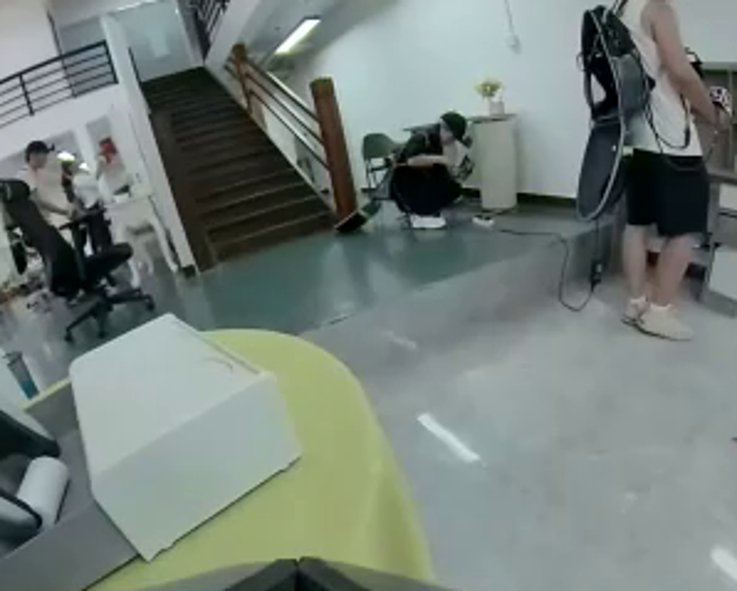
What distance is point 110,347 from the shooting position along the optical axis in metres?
0.35

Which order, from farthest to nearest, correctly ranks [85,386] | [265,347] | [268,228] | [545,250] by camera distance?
[268,228] > [545,250] > [265,347] > [85,386]

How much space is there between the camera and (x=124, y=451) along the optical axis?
7.15 inches

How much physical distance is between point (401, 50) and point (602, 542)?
439.7cm

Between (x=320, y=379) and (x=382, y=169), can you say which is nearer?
(x=320, y=379)

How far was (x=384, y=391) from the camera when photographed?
60.47 inches

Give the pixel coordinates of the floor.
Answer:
[691,490]

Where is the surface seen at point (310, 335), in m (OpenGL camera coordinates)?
(-0.236, -0.159, -1.519)

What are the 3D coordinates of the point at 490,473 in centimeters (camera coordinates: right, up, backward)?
(39.9, -53.7, -107.5)

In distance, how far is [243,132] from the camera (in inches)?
172.58

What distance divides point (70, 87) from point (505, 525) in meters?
7.93

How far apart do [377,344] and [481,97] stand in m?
2.71

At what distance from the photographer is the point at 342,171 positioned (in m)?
3.32

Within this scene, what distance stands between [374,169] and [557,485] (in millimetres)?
3844

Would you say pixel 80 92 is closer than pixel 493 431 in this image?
No

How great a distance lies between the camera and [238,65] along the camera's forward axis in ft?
14.65

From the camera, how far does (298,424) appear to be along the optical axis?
311 millimetres

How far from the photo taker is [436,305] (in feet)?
5.93
